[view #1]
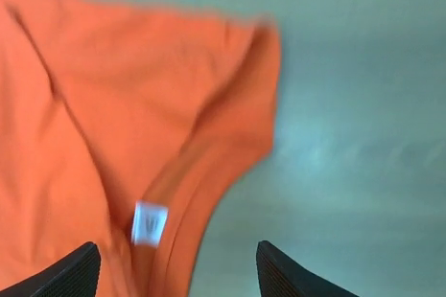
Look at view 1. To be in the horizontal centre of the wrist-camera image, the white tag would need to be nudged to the right.
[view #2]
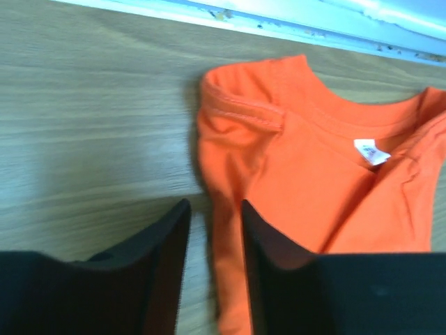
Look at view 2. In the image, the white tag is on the right.
